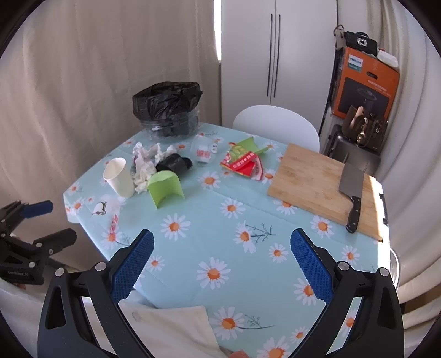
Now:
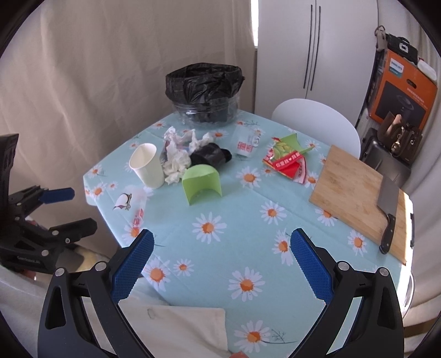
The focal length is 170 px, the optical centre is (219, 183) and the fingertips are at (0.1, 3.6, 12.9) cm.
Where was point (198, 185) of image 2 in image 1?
[164, 191]
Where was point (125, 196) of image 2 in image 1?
[101, 204]
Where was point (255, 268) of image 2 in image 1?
[219, 258]
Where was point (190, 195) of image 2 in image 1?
[157, 201]
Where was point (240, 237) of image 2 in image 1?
[203, 232]
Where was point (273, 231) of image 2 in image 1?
[234, 224]
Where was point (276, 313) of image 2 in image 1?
[246, 299]
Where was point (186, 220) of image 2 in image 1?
[155, 222]
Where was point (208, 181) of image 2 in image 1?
[170, 185]
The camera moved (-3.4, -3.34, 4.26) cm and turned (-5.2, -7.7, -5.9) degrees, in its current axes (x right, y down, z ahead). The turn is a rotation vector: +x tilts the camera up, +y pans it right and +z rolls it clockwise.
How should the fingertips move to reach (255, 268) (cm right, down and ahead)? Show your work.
Match in image 1: (219, 258)
Lens distortion: too large to triangulate
Depth ≈ 26.4 cm
Right of the camera ≈ 6.1 cm
Down from the camera ≈ 14.8 cm
From the fingertips = (right, down, depth) - fingertips = (6.1, 14.8, 26.4) - (0.1, 3.6, 12.9) = (6.0, 11.2, 13.5) cm
Would closing now pinch that exact spot? no
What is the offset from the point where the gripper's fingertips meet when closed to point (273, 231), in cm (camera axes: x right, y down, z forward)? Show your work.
Match in image 1: (234, 224)
Lens distortion: too large to triangulate
Depth ≈ 30.6 cm
Right of the camera ≈ 10.3 cm
Down from the camera ≈ 9.3 cm
From the fingertips = (right, down, depth) - fingertips = (10.3, 9.3, 30.6) - (0.1, 3.6, 12.9) = (10.2, 5.7, 17.7) cm
Would closing now pinch that exact spot? no
